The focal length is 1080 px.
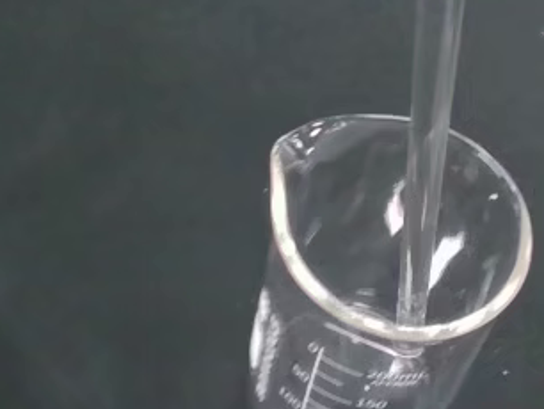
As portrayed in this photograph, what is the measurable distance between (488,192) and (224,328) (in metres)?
0.11

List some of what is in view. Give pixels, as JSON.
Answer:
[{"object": "beaker", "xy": [393, 304]}]

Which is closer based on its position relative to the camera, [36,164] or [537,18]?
[36,164]

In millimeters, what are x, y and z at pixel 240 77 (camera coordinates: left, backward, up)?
(12, -428, 50)

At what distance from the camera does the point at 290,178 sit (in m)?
0.29

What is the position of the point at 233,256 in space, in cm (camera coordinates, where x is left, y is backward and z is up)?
(1.3, -38.0, -1.8)

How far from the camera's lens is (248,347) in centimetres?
36.1

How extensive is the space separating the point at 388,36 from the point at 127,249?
149 mm

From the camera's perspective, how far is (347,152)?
0.993 ft

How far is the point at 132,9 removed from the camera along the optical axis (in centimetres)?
44.3

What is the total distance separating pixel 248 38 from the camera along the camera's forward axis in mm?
440

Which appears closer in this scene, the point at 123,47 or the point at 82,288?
the point at 82,288

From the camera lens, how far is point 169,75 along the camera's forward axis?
1.394 feet

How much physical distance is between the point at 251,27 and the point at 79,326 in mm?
150

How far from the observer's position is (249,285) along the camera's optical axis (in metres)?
0.37

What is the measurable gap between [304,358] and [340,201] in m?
0.05

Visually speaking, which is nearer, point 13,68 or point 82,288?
point 82,288

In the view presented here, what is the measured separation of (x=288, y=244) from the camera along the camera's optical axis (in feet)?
0.89
